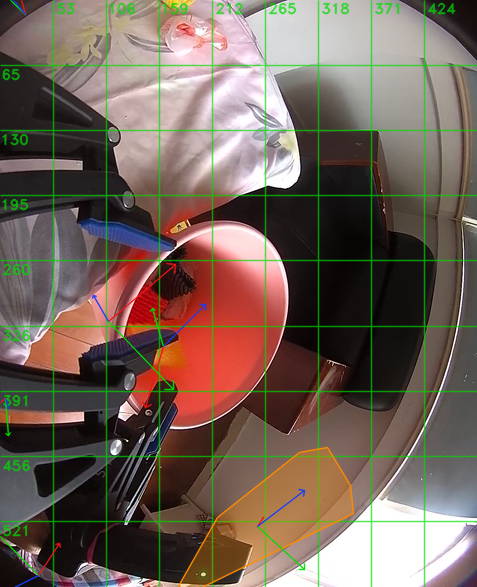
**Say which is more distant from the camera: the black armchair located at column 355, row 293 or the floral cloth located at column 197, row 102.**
The black armchair

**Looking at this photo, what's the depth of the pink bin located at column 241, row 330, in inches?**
12.8 inches

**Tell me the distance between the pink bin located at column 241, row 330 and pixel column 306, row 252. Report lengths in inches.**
15.7 inches

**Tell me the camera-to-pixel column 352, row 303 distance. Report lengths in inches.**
32.2 inches

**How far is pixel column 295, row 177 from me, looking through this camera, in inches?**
12.1 inches

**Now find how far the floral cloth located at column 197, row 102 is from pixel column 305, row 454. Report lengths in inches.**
52.8 inches

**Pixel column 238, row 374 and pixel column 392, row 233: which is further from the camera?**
Pixel column 392, row 233

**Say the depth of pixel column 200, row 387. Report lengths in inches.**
11.2 inches

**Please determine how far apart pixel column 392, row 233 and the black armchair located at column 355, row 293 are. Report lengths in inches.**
14.7 inches

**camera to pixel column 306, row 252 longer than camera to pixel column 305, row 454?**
No

